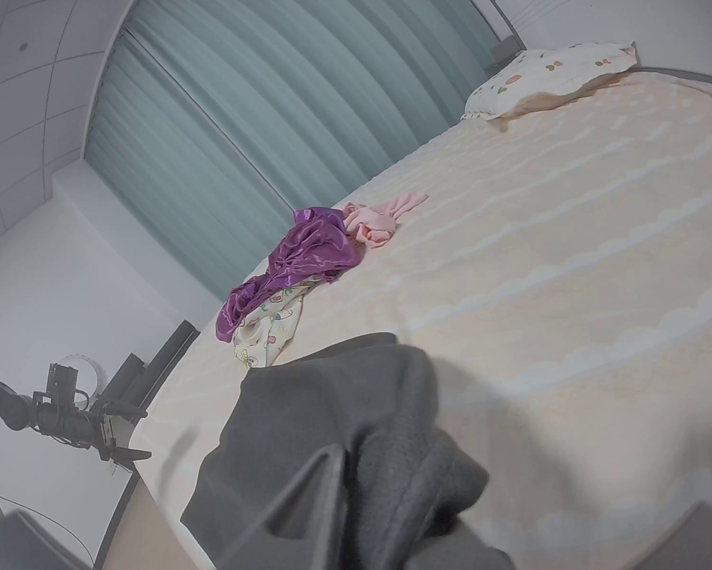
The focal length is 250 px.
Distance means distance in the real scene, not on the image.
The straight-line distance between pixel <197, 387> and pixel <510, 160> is 81.0 centimeters.
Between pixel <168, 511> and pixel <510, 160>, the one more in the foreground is pixel <168, 511>.
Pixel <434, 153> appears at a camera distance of 74.5 centimeters.
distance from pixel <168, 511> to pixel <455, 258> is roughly 49.8 centimeters
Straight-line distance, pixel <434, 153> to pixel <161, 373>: 281.0 centimeters.
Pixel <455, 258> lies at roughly 24.0 centimeters from the camera.
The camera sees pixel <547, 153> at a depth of 27.7 centimeters.
